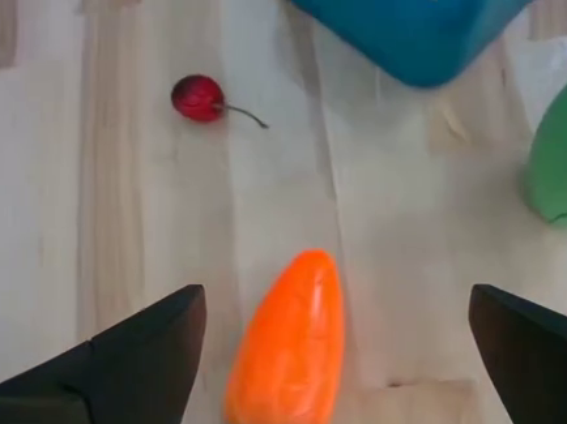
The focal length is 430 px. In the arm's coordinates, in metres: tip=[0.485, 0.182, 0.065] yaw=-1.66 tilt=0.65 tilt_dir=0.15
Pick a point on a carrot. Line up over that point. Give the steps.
Carrot: at (293, 342)
Going straight down, the gripper lands at: (365, 319)
Gap right in the image ~ -0.022 m
Gap up in the image ~ -0.009 m
Image right, in the arm's axes = (cos(yaw), sin(yaw)) = (cos(-1.66), sin(-1.66)) = (-0.089, -0.996)
Image up, in the arm's axes = (-sin(yaw), cos(yaw)) = (0.996, -0.089)
Move = gap right * image right + gap up * image up = -0.022 * (-0.089, -0.996) + (-0.009) * (0.996, -0.089) = (-0.007, 0.023) m
New position = tip + move = (0.485, 0.182) + (-0.007, 0.023) = (0.478, 0.205) m
Length of the move = sqrt((-0.007)**2 + 0.023**2) = 0.024 m
Lined up before moving (within 0.02 m)? 0.024 >= 0.02, so no
